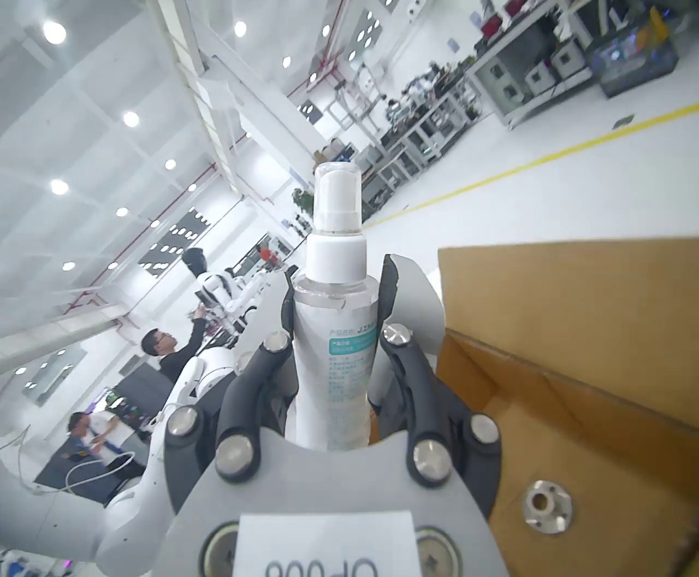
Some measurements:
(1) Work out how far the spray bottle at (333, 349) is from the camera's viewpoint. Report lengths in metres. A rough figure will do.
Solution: Approximately 0.11 m
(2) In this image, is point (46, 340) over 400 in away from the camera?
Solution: Nope
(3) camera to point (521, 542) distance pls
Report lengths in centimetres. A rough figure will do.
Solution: Approximately 26 cm
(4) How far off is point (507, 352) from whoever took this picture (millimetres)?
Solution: Approximately 279 mm
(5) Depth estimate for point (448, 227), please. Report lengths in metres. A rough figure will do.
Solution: Approximately 2.48 m
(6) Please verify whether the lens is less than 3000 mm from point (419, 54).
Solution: Nope
